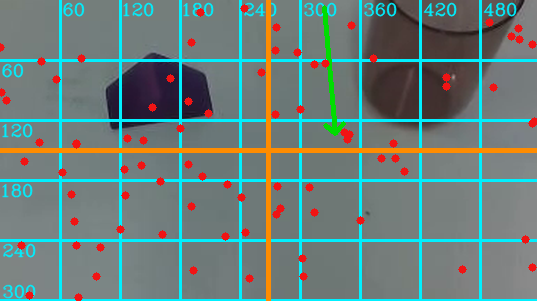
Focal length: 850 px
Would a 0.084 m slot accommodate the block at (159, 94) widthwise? Yes
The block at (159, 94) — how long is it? Somewhere around 0.059 m.
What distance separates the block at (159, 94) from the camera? Roughly 0.460 m from the viewpoint.
